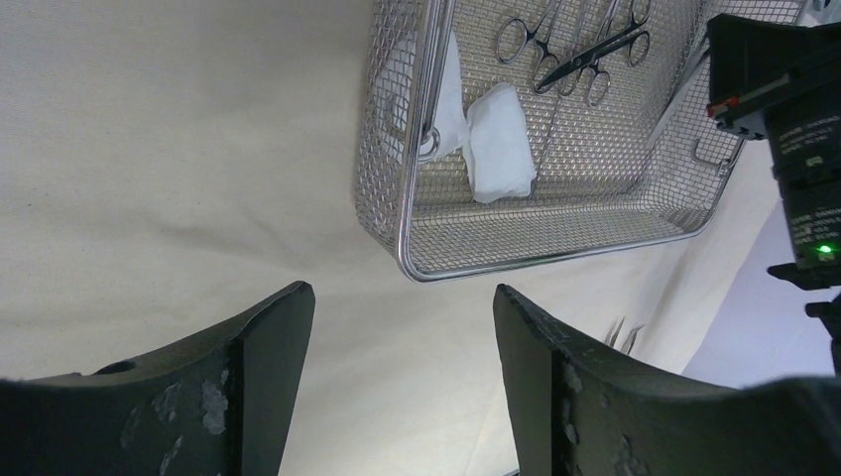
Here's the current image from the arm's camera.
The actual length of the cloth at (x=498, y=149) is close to 74 mm.
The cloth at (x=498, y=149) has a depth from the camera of 287 mm.
